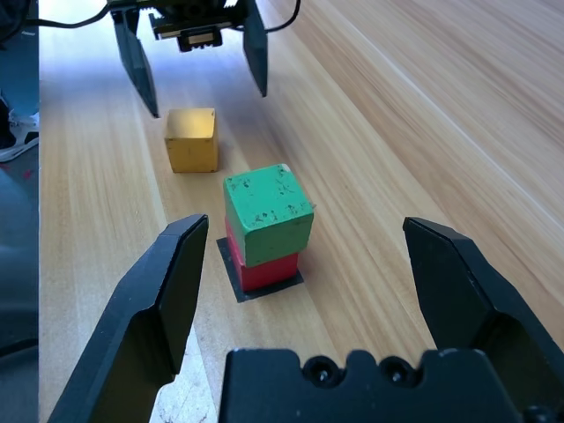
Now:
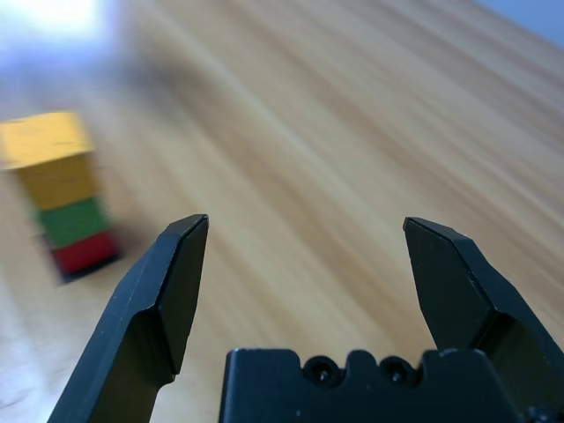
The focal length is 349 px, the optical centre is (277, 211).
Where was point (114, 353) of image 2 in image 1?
on the gripper
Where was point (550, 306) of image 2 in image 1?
out of view
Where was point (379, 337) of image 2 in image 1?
out of view
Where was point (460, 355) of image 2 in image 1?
on the gripper
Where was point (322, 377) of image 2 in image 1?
on the gripper
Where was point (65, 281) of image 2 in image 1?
[240, 296]
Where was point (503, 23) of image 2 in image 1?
out of view
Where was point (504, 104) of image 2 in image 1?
out of view
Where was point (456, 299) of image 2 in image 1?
on the gripper
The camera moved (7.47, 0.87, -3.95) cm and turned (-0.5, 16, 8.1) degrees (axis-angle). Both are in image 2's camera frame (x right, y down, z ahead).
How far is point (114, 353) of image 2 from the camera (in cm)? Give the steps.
Same point in image 1: it moves with the camera, so can't triangulate
Depth ≈ 6.8 cm
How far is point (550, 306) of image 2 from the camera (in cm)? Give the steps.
Same point in image 1: out of view, so can't triangulate
Depth ≈ 28.8 cm
